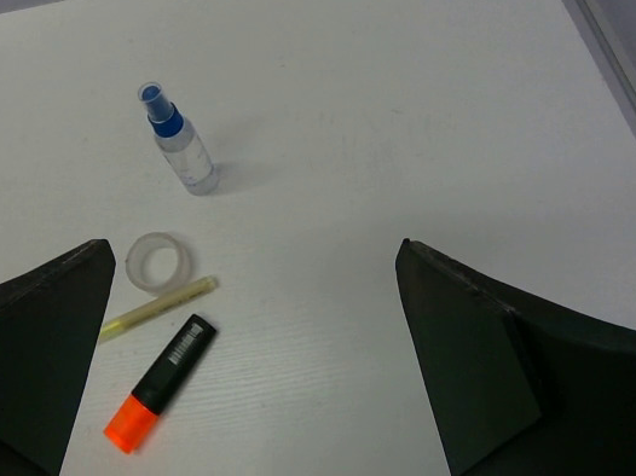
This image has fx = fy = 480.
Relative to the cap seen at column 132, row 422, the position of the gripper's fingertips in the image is higher.
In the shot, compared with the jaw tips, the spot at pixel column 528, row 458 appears lower.
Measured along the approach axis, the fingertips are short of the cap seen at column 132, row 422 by 1.0 centimetres.
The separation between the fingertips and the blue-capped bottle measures 22.1 centimetres.
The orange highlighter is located 23.7 centimetres from the end effector's fingertips.
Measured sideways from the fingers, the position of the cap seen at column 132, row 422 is 8.4 centimetres to the left.
